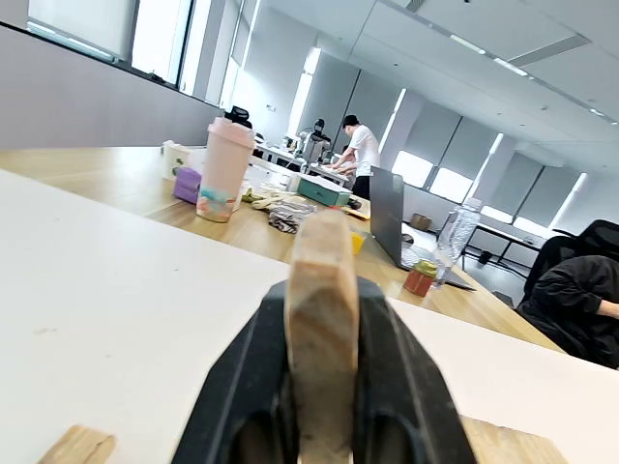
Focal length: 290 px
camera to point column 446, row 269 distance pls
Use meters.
0.691m
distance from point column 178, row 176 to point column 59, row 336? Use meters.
0.447m
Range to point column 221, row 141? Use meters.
0.529m
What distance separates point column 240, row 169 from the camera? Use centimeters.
56.1cm
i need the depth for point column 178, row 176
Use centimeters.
59.6cm
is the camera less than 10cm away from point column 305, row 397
yes
